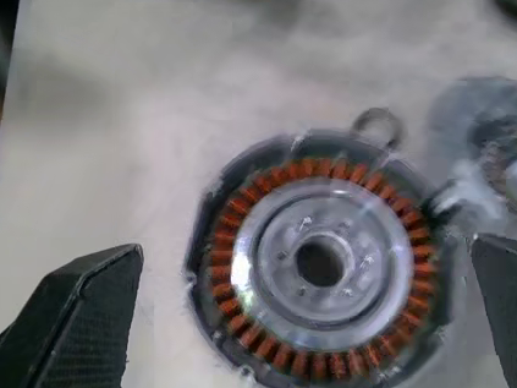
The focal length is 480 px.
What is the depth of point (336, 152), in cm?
18.7
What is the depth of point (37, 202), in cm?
20.0
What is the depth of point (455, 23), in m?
0.223
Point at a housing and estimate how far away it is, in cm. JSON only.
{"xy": [322, 261], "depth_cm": 17.2}
